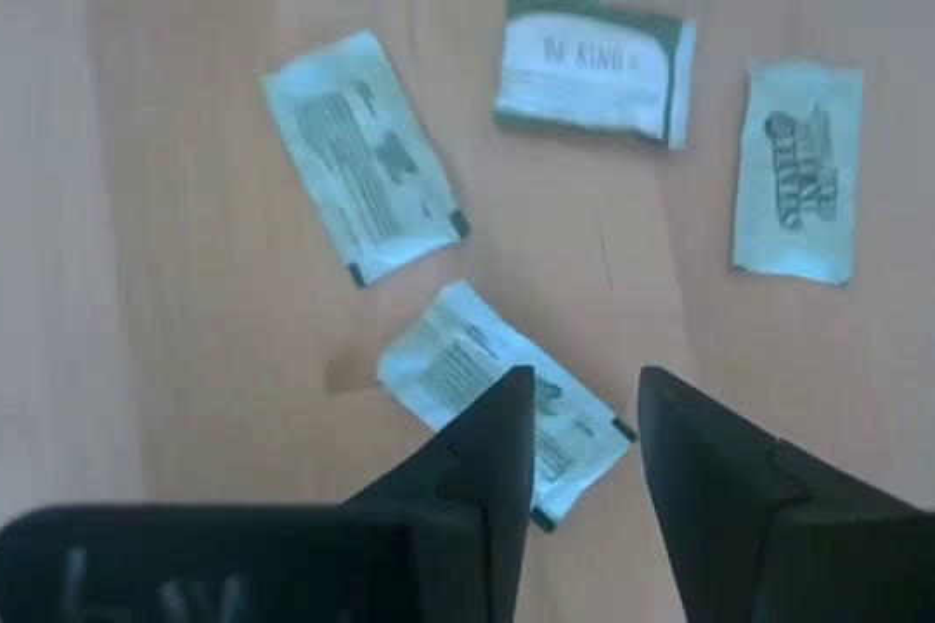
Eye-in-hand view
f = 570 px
Question: Suppose the green packet @ (x=596, y=59) gets towed away from the Truvia packet @ (x=354, y=135). Which side of the green packet @ (x=596, y=59) is at the back, right or left?
Answer: left

Question: Pushing the green packet @ (x=596, y=59) over toward the Truvia packet @ (x=354, y=135): right or left, camera view?
Answer: left

